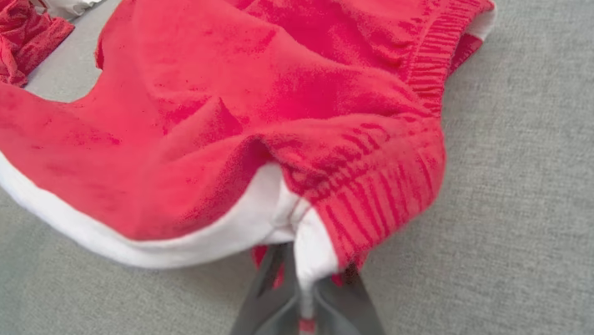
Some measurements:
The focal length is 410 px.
Need to know if point (533,122) is further from the camera than point (510,23). True or false? False
How far apart are point (168,36) and the garment located at (259,103) in real space, point to point (cm)? I get 8.7 cm.
How far away from the viewer does the garment located at (259,103) sit (cm)? Looks like 18.7 cm.
Between point (510,23) and point (591,102), what's the distance (cm)? Best guess: 6.4 cm.
Depth comparison between point (531,42) and point (190,139): which is farther? That's point (531,42).
Estimate the extra distance from the camera to point (168,36) compared with point (52,144). (Unit: cm) Point (168,36) is farther by 3.9 cm.
Is distance camera to point (591,102) smaller than 10 cm? True or false? False
